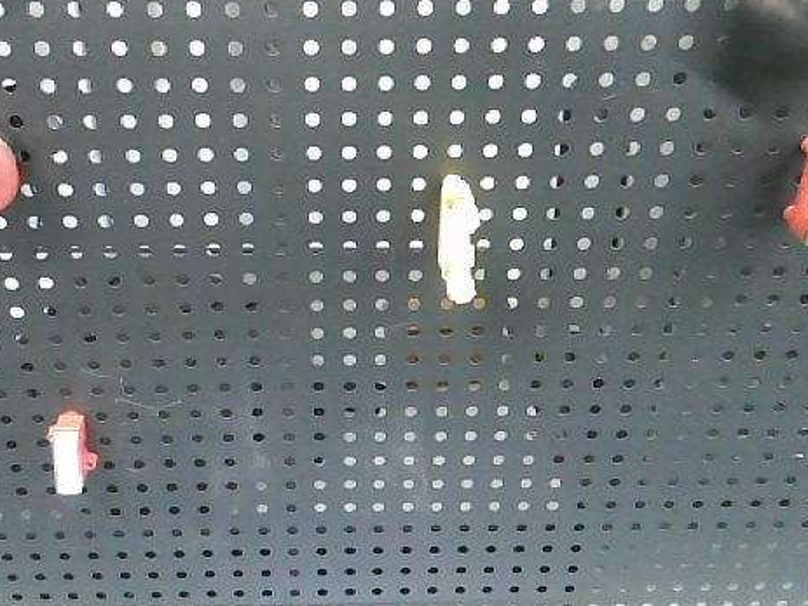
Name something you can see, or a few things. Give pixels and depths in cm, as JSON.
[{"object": "black perforated pegboard panel", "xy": [205, 248], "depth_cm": 40.0}]
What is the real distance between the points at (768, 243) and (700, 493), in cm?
15.0
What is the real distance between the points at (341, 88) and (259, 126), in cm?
4.0
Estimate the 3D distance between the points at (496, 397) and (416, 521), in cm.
9.1
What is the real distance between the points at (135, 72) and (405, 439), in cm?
22.8
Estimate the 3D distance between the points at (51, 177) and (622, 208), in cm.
25.9
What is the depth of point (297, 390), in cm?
43.7
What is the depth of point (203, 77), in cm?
36.3
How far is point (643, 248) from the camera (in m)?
0.407
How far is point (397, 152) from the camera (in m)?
0.382
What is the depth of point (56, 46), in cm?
35.8
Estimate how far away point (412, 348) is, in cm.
42.7
